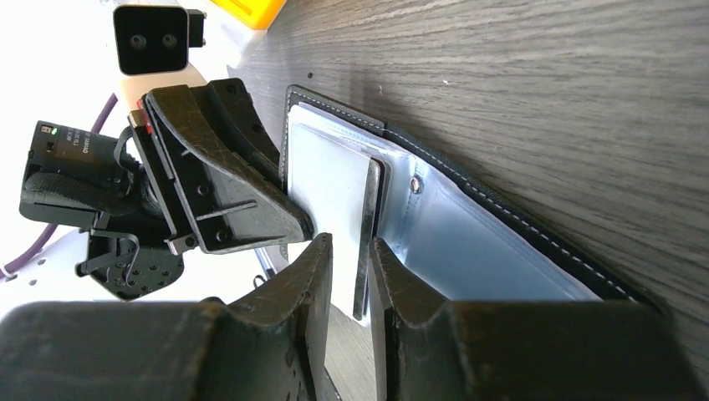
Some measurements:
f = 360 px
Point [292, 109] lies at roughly 16.3 centimeters from the camera.
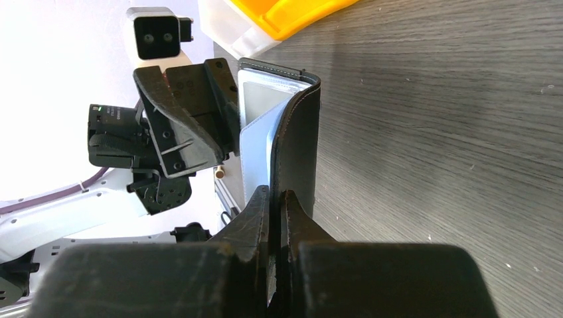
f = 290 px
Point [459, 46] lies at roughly 14.8 centimeters from the camera.
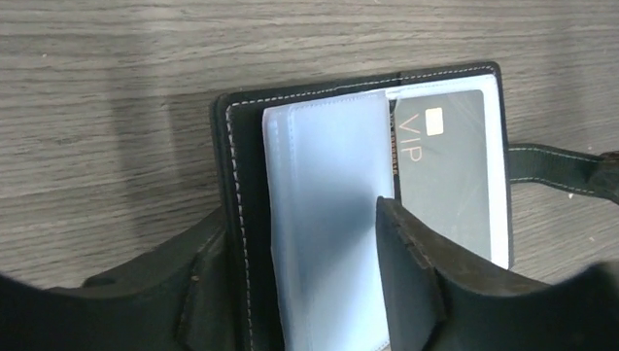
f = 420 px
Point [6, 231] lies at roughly 12.4 centimeters from the camera.
